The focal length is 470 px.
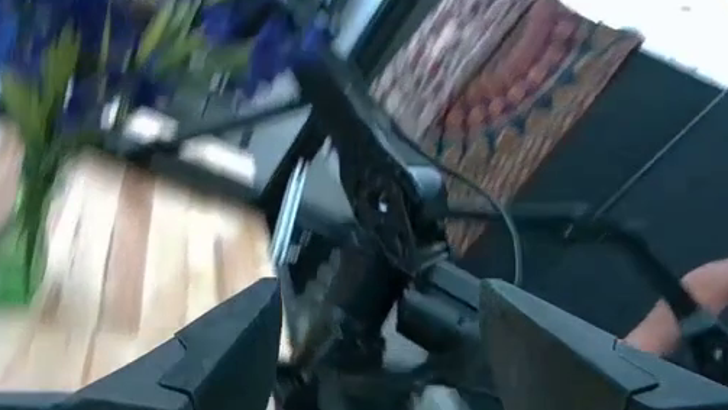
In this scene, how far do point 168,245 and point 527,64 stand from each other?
2485mm

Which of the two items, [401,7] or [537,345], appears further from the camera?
[401,7]

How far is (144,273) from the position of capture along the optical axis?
0.523 metres

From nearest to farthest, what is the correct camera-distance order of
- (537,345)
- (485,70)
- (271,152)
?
(537,345), (271,152), (485,70)

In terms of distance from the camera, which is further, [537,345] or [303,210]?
[303,210]

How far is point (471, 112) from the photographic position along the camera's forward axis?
9.314 ft

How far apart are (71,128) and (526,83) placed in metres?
2.613

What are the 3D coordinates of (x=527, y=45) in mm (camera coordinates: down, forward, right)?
(-881, 2664, 905)

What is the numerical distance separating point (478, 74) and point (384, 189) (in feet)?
8.988

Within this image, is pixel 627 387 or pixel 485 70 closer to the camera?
pixel 627 387

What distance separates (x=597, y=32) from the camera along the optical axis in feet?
7.780

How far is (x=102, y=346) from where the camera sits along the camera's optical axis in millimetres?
418

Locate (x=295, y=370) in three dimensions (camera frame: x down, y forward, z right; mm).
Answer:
(131, 366, -54)

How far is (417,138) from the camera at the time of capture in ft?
10.295

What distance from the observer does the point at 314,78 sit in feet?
1.247

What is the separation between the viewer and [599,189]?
216.3cm

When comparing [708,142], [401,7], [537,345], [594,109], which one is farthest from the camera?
[594,109]

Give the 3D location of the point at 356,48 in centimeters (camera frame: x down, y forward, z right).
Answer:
(-22.2, 67.6, -1.1)

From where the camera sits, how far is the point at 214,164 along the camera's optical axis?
781 mm

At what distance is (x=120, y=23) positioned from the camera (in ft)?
0.934

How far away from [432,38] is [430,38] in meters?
0.011

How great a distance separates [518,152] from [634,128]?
0.563m

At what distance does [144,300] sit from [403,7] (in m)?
0.500
